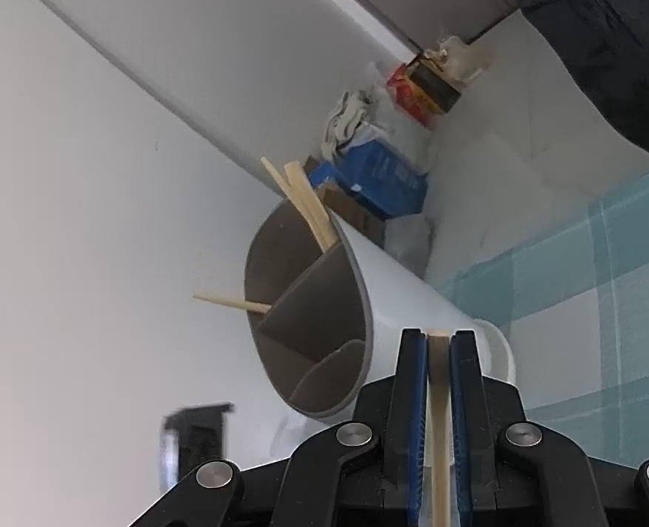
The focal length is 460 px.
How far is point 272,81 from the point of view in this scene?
1767mm

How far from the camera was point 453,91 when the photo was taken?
1.850 m

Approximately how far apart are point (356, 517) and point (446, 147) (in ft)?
5.676

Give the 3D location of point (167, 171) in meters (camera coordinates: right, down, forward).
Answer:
(-0.497, -0.267, 1.334)

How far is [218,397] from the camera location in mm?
1181

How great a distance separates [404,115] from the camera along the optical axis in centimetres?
169.1

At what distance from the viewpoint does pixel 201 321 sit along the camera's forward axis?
124.0 centimetres

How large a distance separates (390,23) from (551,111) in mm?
1513

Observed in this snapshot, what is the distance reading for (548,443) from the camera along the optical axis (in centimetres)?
7.1

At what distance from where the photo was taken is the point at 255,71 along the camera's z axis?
1722mm

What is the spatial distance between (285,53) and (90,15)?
35.10 inches

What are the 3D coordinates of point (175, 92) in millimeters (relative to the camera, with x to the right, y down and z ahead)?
(-551, -571, 1465)

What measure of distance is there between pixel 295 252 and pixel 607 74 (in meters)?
0.330

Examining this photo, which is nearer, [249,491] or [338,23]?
[249,491]

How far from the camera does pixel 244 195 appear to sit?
57.70 inches

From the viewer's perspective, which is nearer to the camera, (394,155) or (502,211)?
(502,211)
